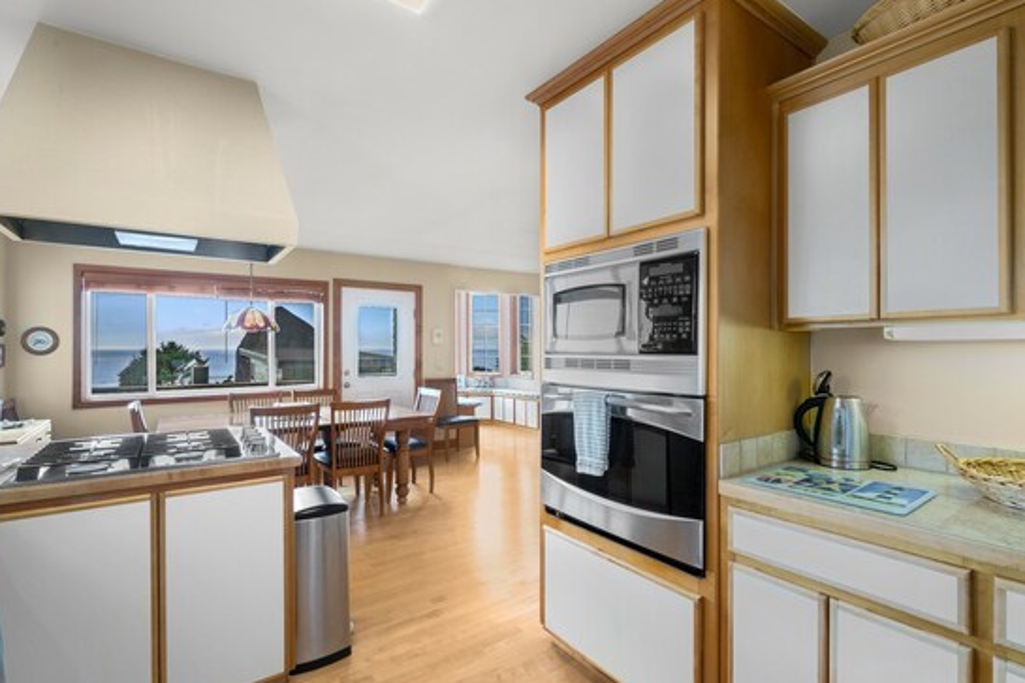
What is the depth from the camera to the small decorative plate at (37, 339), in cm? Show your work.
Edges: (20, 341), (59, 341)
Physical size parallel to the image plane ≈ 35.3 cm
Size in the image = 59 − 20 = 39 px
Focal length ≈ 480 px
Depth = focal length × physical size ÷ size in the image = 480 × 35.3 ÷ 39 = 434.5 cm
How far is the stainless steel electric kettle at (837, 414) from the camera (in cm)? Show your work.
Edges: (829, 371), (829, 467)
Physical size parallel to the image plane ≈ 34.7 cm
Size in the image = 467 − 371 = 96 px
Depth = focal length × physical size ÷ size in the image = 480 × 34.7 ÷ 96 = 173.5 cm
